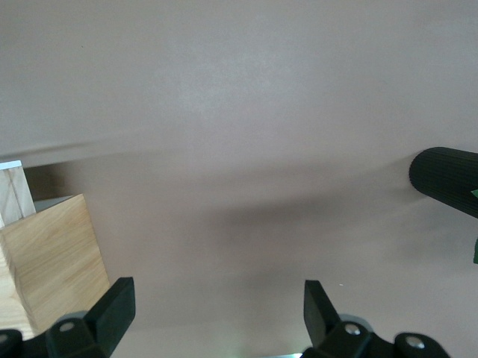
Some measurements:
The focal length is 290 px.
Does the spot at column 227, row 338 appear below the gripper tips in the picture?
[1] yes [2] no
1
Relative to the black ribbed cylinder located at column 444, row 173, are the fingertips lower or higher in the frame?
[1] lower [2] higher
1
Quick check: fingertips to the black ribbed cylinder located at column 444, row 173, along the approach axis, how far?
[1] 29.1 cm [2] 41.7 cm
1
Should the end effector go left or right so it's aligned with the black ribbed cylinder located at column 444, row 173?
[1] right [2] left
1
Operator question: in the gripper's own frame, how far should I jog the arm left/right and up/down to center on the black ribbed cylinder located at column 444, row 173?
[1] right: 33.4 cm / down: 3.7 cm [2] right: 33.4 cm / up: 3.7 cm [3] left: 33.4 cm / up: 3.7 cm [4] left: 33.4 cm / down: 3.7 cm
2
